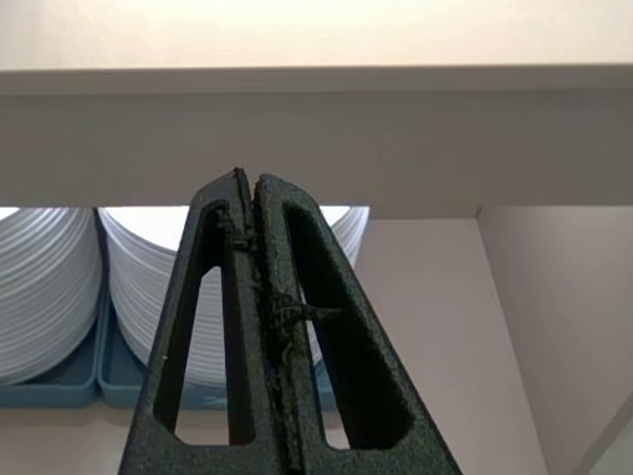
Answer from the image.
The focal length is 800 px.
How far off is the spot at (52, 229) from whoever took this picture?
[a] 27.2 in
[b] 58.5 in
a
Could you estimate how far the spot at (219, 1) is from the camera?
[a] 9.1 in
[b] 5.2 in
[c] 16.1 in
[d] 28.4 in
c
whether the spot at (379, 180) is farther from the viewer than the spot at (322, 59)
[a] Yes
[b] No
a
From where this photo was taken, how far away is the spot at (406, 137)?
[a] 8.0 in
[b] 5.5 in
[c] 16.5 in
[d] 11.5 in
c
